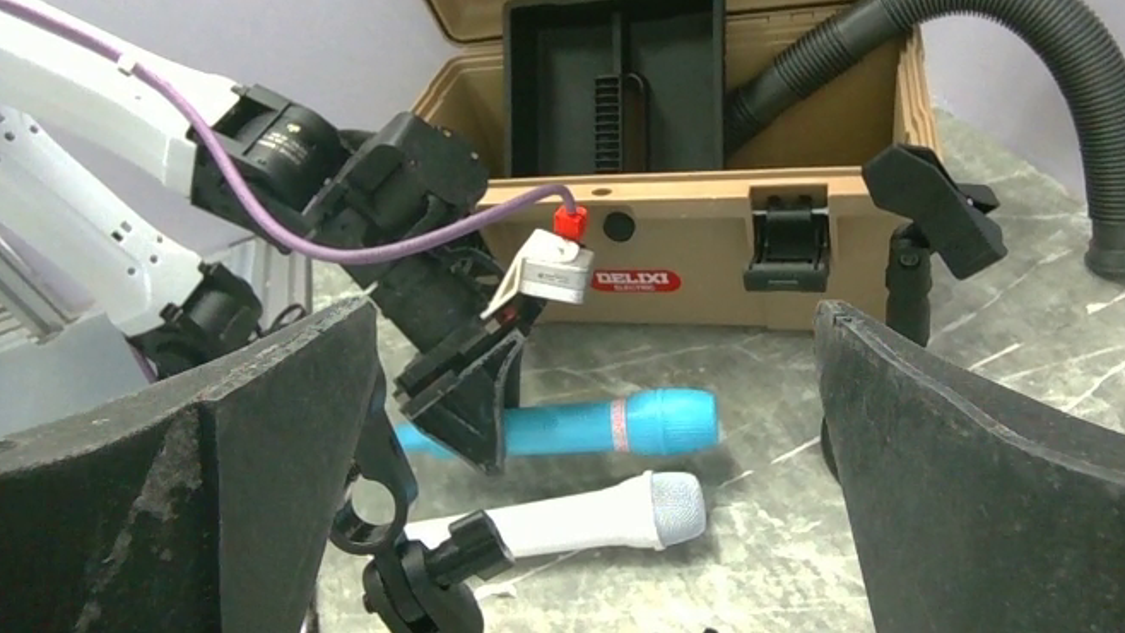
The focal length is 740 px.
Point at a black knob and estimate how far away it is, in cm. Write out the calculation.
Location: (472, 555)
Edge pixels: (428, 572), (498, 537)
Size in the image = √((498 - 428)² + (572 - 537)²) = 78 px
Actual size ≈ 1.9 cm
Depth = focal length × actual size / size in the image = 740 × 1.9 / 78 = 18.0 cm
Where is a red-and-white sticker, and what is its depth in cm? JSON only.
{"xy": [630, 284], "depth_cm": 60.6}
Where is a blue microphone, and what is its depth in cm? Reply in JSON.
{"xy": [659, 423], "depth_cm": 49.3}
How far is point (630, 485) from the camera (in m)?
0.490
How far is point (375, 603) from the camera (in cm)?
18.6
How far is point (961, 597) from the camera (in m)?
0.083
